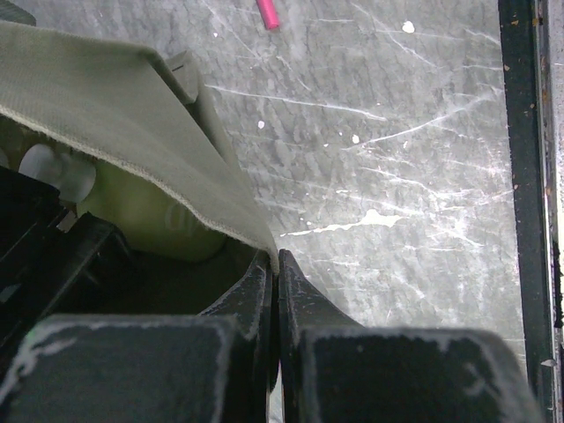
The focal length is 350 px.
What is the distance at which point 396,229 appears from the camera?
345mm

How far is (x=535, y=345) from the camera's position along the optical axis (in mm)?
347

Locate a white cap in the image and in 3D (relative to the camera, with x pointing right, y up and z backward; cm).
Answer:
[53,173], at (-16.2, 2.9, -24.3)

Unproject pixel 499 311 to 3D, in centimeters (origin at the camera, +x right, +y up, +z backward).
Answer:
(21.9, -9.8, -34.3)

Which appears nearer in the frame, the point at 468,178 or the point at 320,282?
the point at 468,178

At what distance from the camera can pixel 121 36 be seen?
0.354 m

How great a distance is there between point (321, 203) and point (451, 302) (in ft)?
0.550

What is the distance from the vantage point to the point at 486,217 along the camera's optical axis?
1.070ft

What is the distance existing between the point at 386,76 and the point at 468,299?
0.234 metres

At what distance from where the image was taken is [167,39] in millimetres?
347

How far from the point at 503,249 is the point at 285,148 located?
233 mm

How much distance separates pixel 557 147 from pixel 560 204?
53mm

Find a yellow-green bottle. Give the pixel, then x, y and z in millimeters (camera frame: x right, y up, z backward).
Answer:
(141, 211), at (-108, 1, -266)

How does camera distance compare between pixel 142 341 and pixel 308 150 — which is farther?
pixel 308 150

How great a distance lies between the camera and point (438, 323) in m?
0.357

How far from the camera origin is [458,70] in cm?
30.4

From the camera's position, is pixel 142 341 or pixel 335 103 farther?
pixel 335 103

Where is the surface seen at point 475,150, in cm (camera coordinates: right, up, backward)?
(17.9, 5.9, -31.6)

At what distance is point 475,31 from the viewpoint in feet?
0.970
